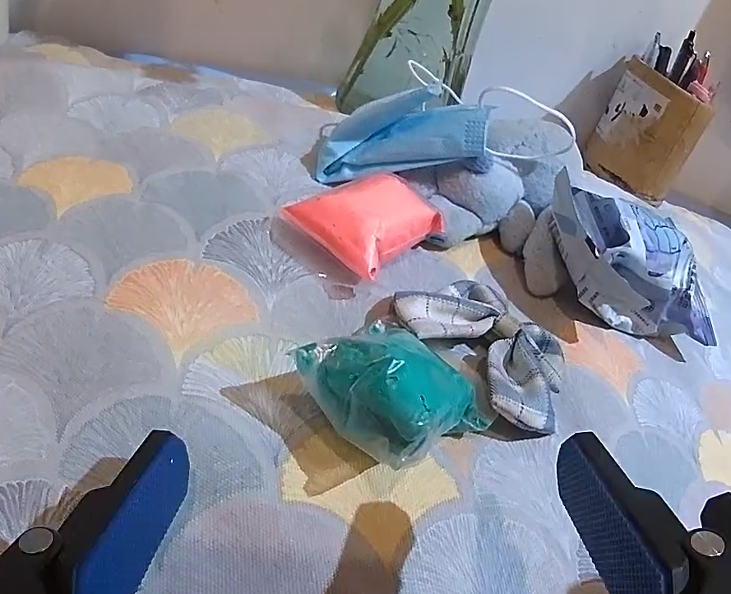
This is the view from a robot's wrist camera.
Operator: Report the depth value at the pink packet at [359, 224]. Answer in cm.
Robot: 20.8 centimeters.
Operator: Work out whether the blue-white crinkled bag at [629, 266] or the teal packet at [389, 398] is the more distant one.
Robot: The blue-white crinkled bag.
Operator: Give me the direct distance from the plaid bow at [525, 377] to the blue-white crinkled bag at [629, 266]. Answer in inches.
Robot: 3.4 inches.
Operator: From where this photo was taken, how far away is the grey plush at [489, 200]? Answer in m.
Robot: 0.249 meters.
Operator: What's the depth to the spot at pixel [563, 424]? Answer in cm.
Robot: 18.9 centimeters.
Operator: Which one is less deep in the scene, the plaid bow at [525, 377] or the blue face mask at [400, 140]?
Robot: The plaid bow.
